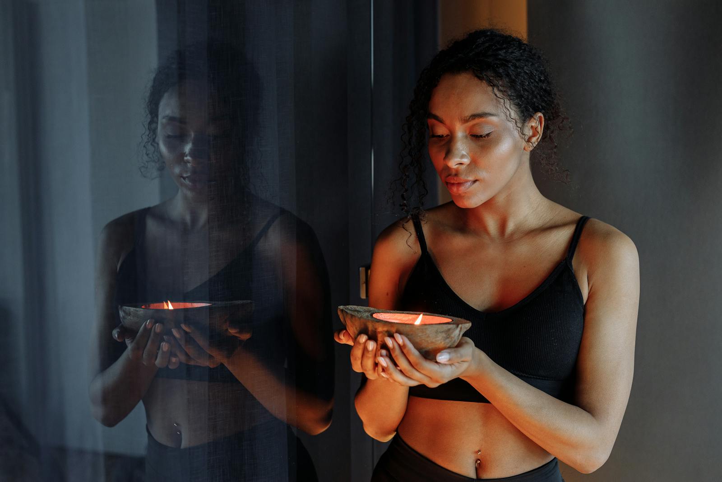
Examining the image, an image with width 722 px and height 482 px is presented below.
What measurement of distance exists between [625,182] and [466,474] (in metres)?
1.07

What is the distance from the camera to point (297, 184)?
3.70ft

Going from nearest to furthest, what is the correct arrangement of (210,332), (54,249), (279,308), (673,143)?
(54,249)
(210,332)
(279,308)
(673,143)

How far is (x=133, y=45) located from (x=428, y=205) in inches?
50.9

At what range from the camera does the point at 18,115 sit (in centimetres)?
57

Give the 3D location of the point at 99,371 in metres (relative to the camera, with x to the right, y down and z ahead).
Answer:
(-0.29, 0.14, 0.65)

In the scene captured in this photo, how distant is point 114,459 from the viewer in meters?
0.68

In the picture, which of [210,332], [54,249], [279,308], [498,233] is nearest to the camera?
[54,249]

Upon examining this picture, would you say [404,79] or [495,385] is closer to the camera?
[495,385]

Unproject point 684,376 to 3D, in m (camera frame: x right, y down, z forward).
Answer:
(0.94, 0.39, 1.69)

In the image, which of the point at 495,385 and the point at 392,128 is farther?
the point at 392,128

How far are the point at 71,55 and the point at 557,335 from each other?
0.88 metres

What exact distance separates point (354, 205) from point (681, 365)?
3.47 ft

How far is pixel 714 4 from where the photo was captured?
1607 mm

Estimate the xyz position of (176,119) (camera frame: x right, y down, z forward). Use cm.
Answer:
(-25, -16, 79)

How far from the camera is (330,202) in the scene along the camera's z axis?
1.35 m

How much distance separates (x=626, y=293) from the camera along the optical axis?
3.55ft

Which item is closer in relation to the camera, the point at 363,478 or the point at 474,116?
the point at 474,116

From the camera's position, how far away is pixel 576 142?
1763 mm

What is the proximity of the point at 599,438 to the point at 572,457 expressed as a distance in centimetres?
6

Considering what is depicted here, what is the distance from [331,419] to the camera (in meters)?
1.34

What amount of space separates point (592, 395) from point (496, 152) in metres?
0.48

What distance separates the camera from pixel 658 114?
1.67m
